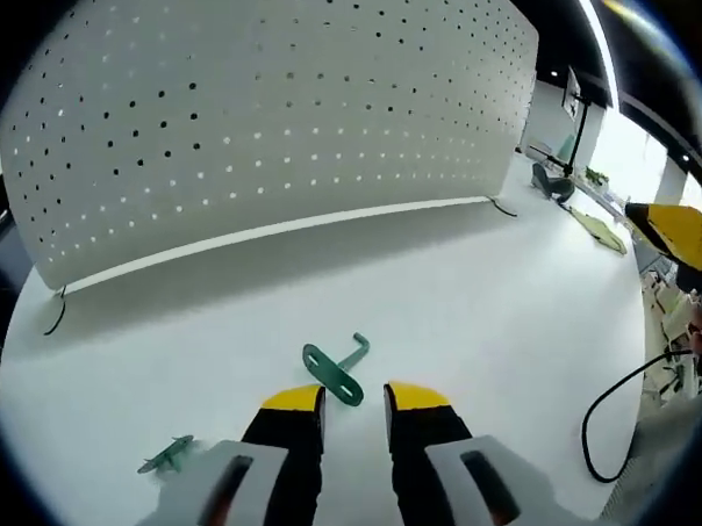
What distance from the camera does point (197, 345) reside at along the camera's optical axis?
138 mm

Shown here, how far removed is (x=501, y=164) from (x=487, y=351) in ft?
1.154

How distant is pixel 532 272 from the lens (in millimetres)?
246

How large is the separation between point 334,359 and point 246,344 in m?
0.059

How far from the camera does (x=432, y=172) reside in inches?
11.60

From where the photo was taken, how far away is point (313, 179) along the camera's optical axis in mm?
228

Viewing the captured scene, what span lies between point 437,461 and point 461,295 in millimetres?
174

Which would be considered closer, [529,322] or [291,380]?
[291,380]

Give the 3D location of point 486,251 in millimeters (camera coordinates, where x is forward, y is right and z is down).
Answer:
(265, 163, -15)

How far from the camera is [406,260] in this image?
0.233 metres

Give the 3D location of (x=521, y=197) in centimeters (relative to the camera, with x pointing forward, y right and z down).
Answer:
(47.6, 41.0, -16.0)

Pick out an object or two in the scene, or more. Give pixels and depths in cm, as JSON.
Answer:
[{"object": "upright white pegboard panel", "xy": [274, 114], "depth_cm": 16.9}]

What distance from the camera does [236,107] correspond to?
0.490 feet

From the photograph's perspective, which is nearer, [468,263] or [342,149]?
[342,149]

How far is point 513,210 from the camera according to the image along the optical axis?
391 mm

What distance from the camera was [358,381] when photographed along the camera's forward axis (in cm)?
13.7

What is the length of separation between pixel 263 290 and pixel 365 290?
8.2cm

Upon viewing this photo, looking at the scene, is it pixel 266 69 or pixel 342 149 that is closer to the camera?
pixel 266 69
